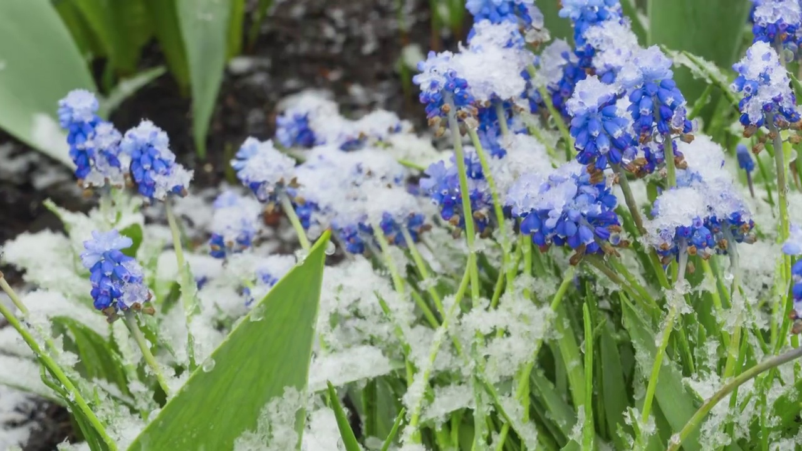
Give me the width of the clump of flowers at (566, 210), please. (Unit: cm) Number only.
3.1

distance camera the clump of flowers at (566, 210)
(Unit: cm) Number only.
41.6

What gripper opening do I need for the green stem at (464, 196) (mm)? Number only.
3

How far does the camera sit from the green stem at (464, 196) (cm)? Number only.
46.5

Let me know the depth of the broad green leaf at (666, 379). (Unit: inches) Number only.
17.4

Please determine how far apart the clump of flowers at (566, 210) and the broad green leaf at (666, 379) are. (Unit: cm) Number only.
7.6

